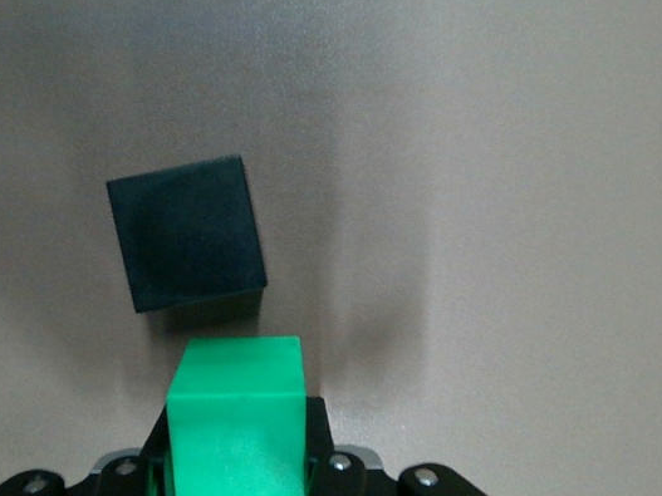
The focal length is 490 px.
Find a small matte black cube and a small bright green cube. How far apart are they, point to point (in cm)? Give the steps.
Small matte black cube: at (187, 230), depth ≈ 12.4 cm
Small bright green cube: at (238, 437), depth ≈ 12.0 cm
Offset in the image plane ≈ 5.3 cm
Depth offset = 12.4 - 12.0 = 0.4 cm
Total distance = √(offset in the image plane² + depth offset²) = √(5.3² + 0.4²) = 5.3 cm
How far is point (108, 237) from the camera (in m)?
0.16
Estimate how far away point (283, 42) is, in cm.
15.7
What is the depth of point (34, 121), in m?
0.16
